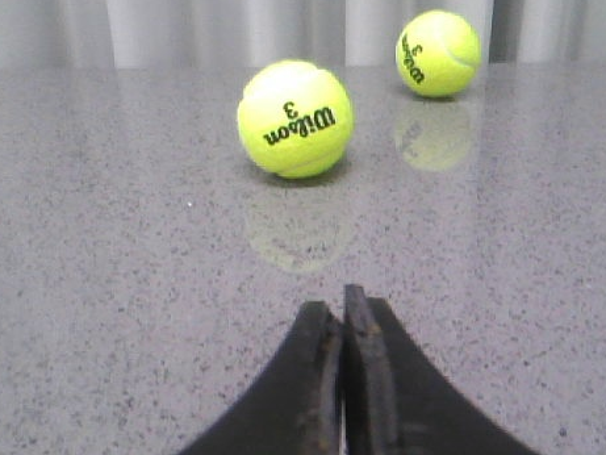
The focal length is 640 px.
**Can you tell how far point (409,283) is from the camera? In cm, please. Digits only.**
28.1

**Which is farther away in this picture, point (308,391) or point (274,62)?**
point (274,62)

**Estimate the camera's range to point (497,0). In cm, please. Digits only.**
63.1

**How much distance separates the camera from point (371,150)? In cm, please. Digits only.**
42.4

**Report the depth value at point (196,49). In cm, please. Digits only.**
65.2

